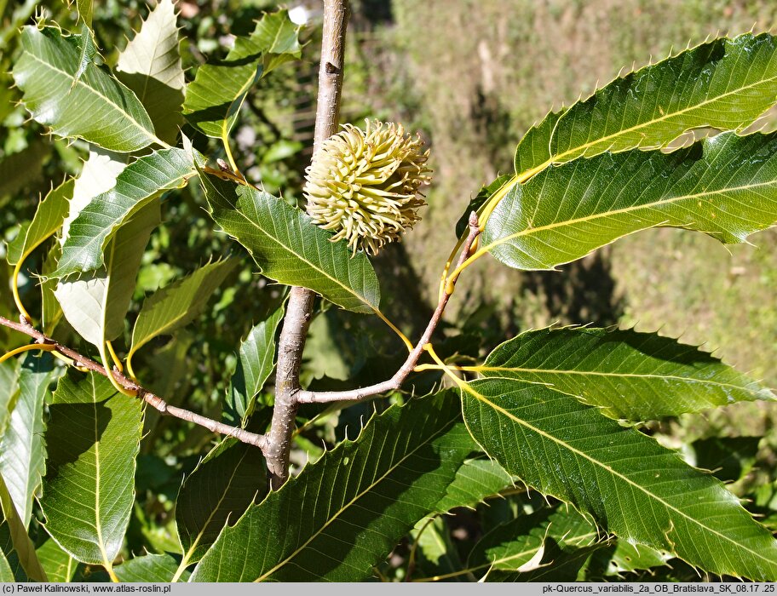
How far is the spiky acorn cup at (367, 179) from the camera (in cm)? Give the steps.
Edge pixels: (369, 119), (369, 255)
Real span ≈ 4.4 cm
Apparent span = 255 - 119 = 136 px
Focal length ≈ 2070 px
Distance from the camera = focal length · real span / apparent span = 2070 · 4.4 / 136 = 67.0 cm
